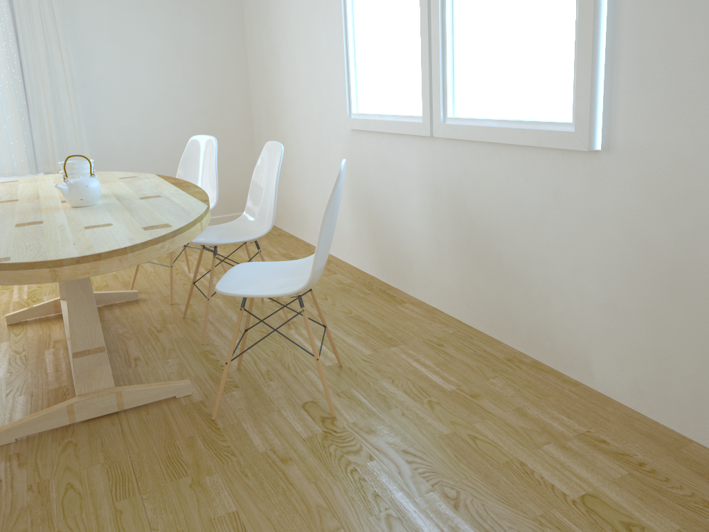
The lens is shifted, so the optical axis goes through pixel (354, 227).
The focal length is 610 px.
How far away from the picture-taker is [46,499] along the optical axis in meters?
1.84

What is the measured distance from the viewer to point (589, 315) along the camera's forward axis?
228cm

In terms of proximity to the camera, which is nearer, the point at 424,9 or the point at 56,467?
the point at 56,467

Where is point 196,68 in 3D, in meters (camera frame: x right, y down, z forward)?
(-1.31, -1.32, 5.09)

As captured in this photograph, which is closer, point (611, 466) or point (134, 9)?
point (611, 466)

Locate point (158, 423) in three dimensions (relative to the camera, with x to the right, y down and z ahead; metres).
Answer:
(-0.71, 0.71, 2.23)

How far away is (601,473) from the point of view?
1.83m

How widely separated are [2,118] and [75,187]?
2.48 m

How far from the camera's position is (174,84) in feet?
16.5

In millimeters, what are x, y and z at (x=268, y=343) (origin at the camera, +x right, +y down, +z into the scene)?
(-404, 543, 2874)

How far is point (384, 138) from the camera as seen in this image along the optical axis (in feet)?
11.2

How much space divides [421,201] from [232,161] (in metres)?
2.66

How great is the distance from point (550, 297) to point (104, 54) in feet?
12.8

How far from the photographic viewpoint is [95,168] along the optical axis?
16.0ft

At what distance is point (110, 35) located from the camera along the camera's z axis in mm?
4746

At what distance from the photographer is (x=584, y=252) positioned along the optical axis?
225 centimetres

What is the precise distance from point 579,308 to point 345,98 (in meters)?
1.95

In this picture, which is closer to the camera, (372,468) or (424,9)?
(372,468)

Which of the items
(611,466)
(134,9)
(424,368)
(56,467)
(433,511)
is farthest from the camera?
(134,9)

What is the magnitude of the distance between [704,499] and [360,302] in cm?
193

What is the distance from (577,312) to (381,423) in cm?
86

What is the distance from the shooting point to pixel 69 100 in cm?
464

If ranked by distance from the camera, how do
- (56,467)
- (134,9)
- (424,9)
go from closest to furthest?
(56,467) < (424,9) < (134,9)
